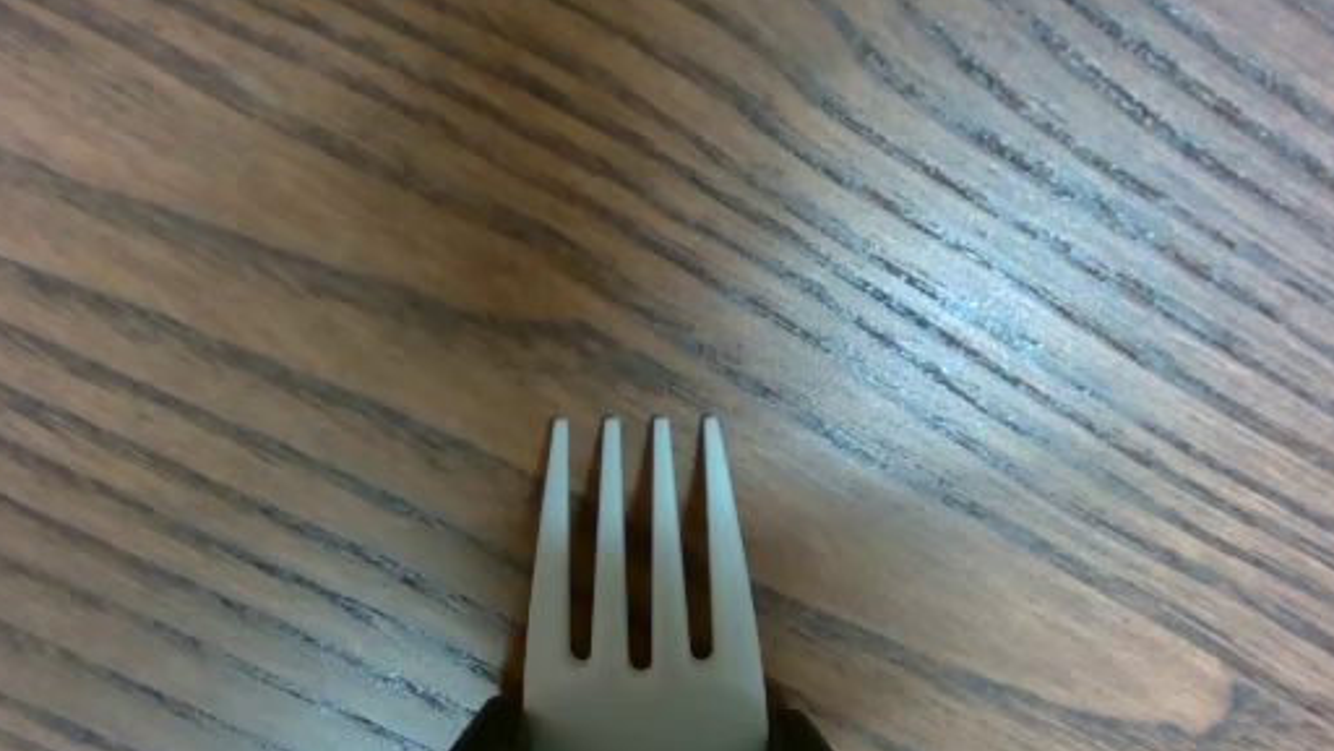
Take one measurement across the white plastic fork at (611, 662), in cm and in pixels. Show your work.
Physical size: about 2.5 cm
Endpoints: (525, 662), (759, 662)
Size in pixels = 759 - 525 = 234 px
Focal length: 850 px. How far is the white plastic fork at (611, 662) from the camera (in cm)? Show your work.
Depth = focal length * physical size / size in pixels = 850 * 2.5 / 234 = 9.1 cm
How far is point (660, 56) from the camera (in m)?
0.081
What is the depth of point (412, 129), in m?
0.083
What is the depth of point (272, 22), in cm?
8.1
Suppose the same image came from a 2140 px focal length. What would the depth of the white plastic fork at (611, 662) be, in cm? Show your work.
Depth = focal length * physical size / size in pixels = 2140 * 2.5 / 234 = 22.9 cm
